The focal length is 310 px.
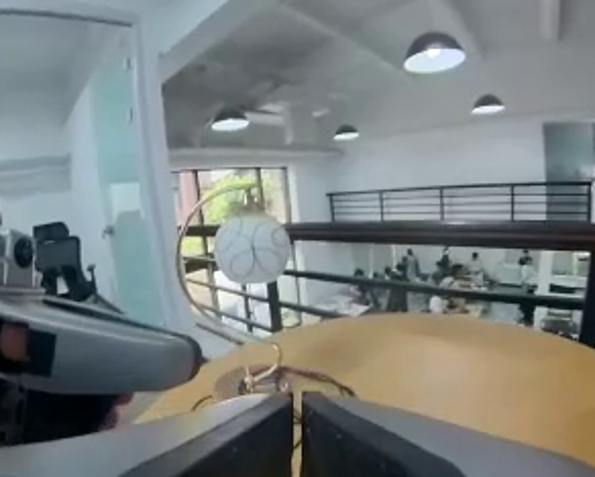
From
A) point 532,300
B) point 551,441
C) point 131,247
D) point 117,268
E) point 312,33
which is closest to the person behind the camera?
point 551,441

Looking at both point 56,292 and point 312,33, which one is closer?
point 56,292

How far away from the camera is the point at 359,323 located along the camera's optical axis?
0.85 m

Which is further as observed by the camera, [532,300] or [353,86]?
[353,86]

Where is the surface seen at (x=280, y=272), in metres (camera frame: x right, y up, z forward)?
(-0.029, -0.056, 0.512)

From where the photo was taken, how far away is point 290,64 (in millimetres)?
4509

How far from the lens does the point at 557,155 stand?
4504mm

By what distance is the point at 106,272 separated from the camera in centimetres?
250.4

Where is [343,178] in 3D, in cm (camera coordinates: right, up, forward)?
(101.0, 132.8, 669.3)

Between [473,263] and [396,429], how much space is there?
608.4 cm

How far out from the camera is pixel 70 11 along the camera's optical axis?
1.26m

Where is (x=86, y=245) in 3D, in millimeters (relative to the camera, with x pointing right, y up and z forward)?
(-2057, -63, 2670)

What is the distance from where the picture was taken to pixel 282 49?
4.11 metres

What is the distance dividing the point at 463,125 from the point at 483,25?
75.42 inches

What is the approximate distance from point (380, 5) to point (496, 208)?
164.80 inches

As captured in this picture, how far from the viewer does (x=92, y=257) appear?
2672 mm

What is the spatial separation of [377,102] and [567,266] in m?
4.74

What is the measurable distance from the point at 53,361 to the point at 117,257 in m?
2.56

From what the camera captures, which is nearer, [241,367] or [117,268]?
[241,367]

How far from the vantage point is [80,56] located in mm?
1680

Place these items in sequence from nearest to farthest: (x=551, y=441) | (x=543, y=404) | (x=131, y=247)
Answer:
(x=551, y=441) < (x=543, y=404) < (x=131, y=247)

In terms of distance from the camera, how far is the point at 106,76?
1.85 m

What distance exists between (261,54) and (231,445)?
492.8 cm
